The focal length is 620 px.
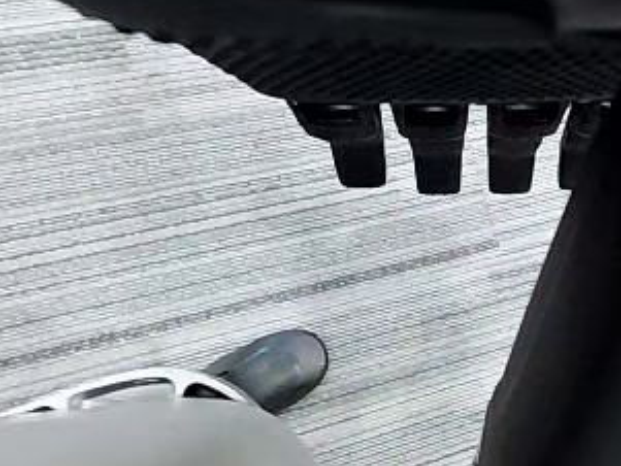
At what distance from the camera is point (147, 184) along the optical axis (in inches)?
25.44

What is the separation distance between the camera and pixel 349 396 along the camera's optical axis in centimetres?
60.3

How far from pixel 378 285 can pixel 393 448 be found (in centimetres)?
15.8

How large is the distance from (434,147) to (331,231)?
489 mm

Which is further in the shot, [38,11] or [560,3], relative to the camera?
[38,11]

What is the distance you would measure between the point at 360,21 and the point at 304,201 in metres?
0.577

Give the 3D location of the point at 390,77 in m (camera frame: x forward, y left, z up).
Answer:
(0.082, -0.010, 0.020)

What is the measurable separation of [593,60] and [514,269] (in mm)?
590

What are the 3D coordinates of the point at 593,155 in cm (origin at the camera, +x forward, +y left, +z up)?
(5.6, -2.7, 0.8)

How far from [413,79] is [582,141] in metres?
0.047

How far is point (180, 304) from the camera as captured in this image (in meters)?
0.624

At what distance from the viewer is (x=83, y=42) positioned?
67.3cm

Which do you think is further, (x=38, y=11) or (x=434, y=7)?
(x=38, y=11)

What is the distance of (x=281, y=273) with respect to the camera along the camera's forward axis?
0.626 m

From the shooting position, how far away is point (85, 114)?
66.0 centimetres

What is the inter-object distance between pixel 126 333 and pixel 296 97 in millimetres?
556

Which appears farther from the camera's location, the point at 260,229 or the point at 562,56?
the point at 260,229

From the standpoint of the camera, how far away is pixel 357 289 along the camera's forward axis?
0.622m

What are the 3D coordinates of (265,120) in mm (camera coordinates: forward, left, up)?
(656, 41, 110)

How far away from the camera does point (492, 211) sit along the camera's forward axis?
0.636m

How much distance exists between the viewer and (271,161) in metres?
0.648
